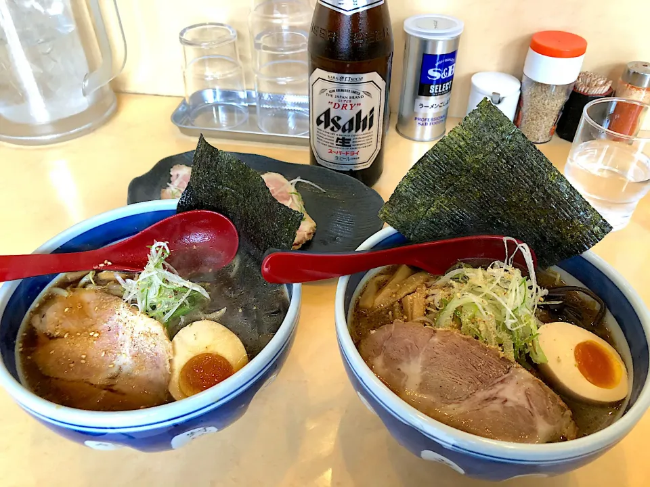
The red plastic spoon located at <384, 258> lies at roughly 17.7 inches from the camera.
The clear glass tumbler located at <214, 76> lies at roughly 28.7 inches from the camera.
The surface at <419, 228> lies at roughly 18.2 inches from the camera.
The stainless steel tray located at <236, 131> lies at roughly 27.2 inches from the camera.
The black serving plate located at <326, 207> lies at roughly 23.4 inches from the camera.
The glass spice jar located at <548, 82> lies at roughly 24.7 inches from the camera.
